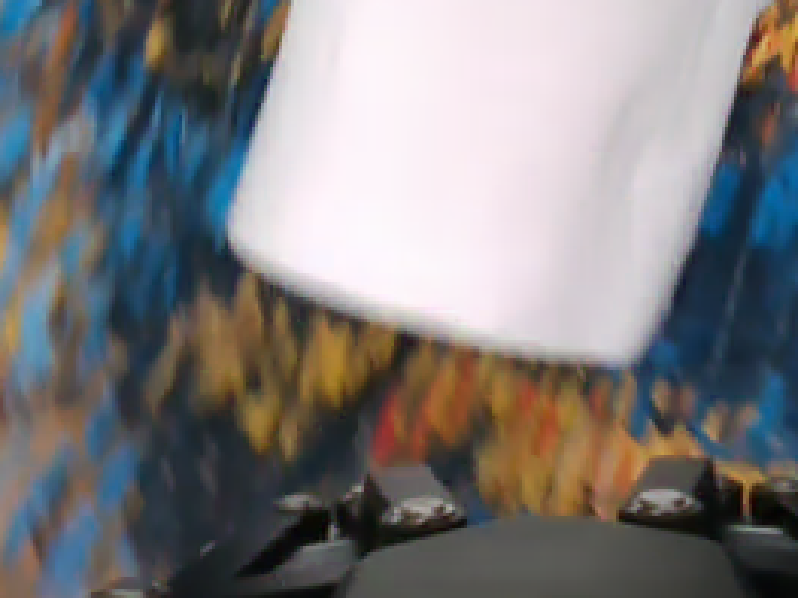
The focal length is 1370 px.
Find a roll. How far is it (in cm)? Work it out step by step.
Location: (499, 98)
Opposite edges: (280, 49), (707, 178)
Apparent span = √((707 − 280)² + (178 − 49)²) = 446 px
True span ≈ 11.3 cm
Distance = focal length × true span ÷ apparent span = 1370 × 11.3 ÷ 446 = 34.7 cm
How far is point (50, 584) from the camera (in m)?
0.446
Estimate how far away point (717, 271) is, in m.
0.429
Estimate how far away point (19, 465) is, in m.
0.444
